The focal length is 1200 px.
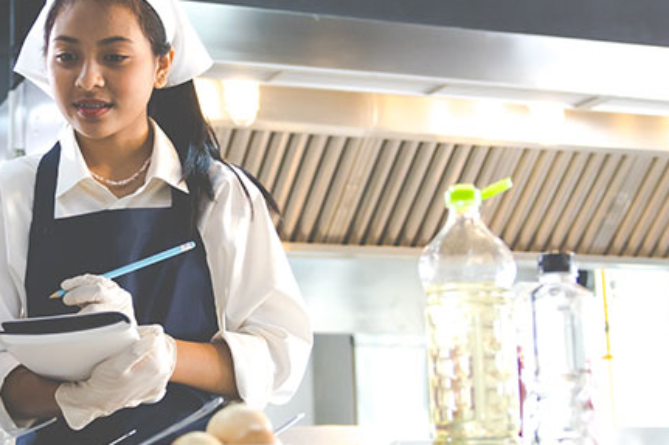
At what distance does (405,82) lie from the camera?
3.38m

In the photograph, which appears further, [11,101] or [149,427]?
[11,101]

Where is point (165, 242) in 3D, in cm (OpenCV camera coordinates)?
(-26, 3, 185)

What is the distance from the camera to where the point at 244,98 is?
3382 millimetres

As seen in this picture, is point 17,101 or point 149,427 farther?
point 17,101

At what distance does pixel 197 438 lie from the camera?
1047 millimetres

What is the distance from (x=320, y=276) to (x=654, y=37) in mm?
1710

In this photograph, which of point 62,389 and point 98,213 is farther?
point 98,213

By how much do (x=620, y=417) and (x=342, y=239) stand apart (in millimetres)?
5055

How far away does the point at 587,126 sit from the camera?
422 cm

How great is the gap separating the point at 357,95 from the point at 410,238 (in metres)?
0.81

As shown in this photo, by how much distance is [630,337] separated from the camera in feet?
40.2

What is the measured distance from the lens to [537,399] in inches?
47.4

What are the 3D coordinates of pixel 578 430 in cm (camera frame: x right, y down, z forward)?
(22, 19, 115)

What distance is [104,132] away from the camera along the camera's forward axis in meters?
1.88

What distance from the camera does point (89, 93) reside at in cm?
185

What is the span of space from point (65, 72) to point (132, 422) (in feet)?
1.85

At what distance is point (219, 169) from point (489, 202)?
2.55 metres

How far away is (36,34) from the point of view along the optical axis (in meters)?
2.03

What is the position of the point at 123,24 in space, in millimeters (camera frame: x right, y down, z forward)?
(-337, -319, 1890)

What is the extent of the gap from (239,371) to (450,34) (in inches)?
64.9

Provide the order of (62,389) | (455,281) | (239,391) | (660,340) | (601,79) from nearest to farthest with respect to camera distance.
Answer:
(455,281) < (62,389) < (239,391) < (601,79) < (660,340)

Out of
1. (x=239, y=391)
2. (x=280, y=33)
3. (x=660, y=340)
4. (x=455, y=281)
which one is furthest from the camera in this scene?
(x=660, y=340)
